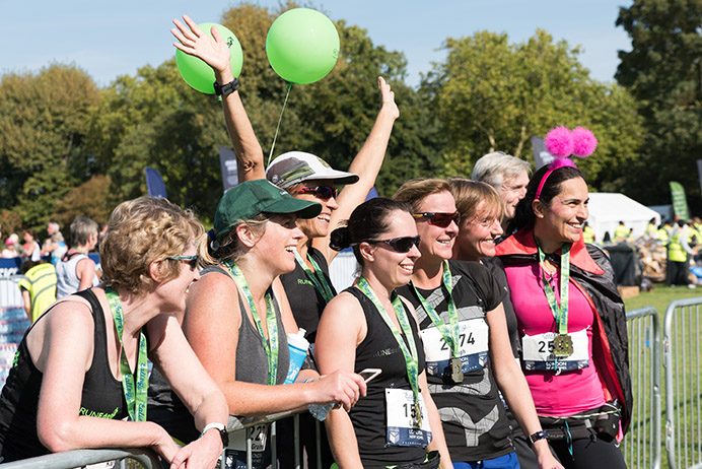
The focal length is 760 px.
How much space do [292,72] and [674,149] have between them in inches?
1828

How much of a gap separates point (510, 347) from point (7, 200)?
61.3 metres

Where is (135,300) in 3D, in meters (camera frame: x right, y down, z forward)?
(-0.70, 0.21, 2.46)

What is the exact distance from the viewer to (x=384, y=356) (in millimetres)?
2826

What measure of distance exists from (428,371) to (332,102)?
121 feet

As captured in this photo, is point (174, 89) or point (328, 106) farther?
point (174, 89)

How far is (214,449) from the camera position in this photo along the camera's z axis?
2404mm

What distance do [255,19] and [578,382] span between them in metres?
43.7

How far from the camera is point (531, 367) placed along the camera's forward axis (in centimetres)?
382

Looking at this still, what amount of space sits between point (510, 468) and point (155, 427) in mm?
1640

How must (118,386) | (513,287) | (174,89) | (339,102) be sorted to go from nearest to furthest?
(118,386) → (513,287) → (339,102) → (174,89)

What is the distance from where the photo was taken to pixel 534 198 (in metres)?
4.04

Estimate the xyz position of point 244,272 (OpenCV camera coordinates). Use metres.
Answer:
(-0.38, 0.14, 2.76)

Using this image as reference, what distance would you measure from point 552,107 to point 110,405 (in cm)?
4392

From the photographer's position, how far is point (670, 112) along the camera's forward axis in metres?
46.6

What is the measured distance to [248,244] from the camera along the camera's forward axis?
2.76m

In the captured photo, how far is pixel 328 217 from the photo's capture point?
342 centimetres

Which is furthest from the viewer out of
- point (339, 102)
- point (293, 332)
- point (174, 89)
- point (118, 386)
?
point (174, 89)

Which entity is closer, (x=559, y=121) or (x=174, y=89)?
(x=559, y=121)

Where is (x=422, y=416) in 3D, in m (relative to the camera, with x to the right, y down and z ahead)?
(0.27, 0.68, 2.86)

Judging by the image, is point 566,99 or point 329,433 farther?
point 566,99

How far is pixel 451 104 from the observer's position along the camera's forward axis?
44.7 meters

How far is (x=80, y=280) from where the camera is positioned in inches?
318
